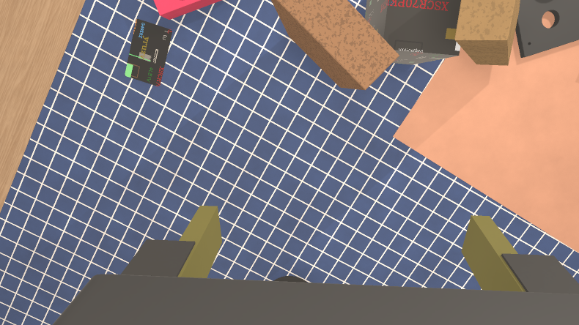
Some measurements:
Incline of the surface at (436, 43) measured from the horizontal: 0 deg
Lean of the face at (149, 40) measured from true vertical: 90 deg
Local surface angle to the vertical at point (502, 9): 59 deg
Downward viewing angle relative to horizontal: 76 deg
